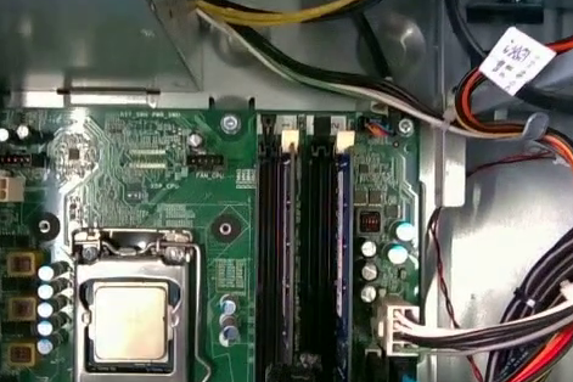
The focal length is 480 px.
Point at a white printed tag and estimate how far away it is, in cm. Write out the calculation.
Position in the image: (518, 57)
Opposite edges: (495, 46), (535, 76)
Span in pixels = sqrt((535 - 495)^2 + (76 - 46)^2) = 50 px
Actual span: about 1.3 cm
Depth = focal length * actual span / span in pixels = 480 * 1.3 / 50 = 12.5 cm
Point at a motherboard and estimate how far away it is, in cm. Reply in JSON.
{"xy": [96, 274], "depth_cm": 19.4}
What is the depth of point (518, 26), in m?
0.21
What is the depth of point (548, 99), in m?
0.14
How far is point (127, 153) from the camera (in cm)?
20.0
